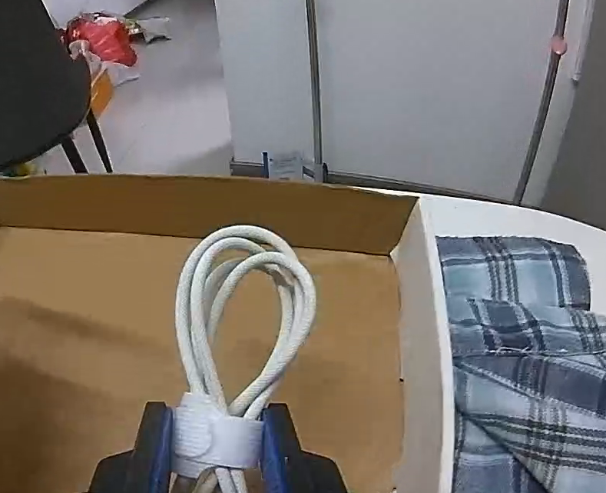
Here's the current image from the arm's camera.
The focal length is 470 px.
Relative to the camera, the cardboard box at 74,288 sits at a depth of 8.2 inches.
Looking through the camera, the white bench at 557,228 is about 10.7 inches away.
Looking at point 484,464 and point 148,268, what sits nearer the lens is point 484,464.
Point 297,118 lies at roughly 50.8 inches from the camera.
